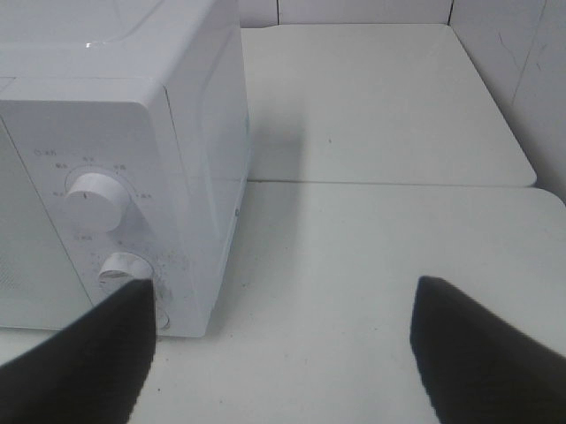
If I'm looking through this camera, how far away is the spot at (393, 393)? 0.377 m
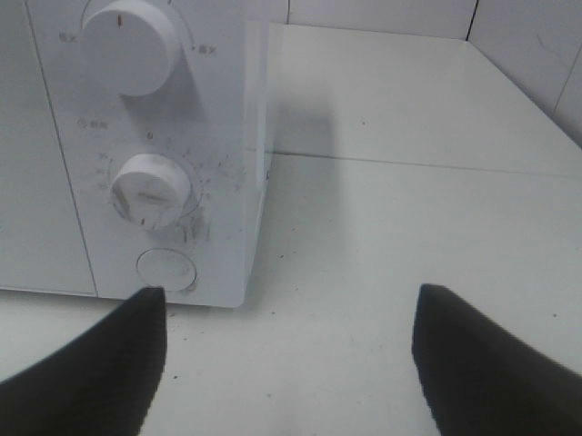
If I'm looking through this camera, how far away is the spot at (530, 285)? 0.359 m
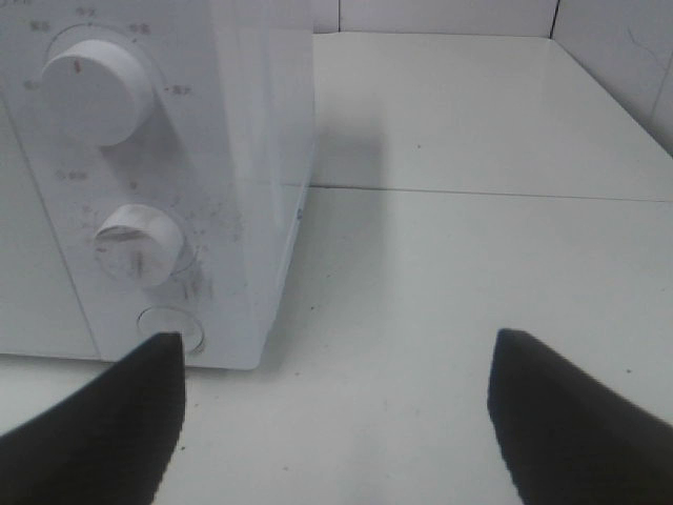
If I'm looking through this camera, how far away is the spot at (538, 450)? 0.098 m
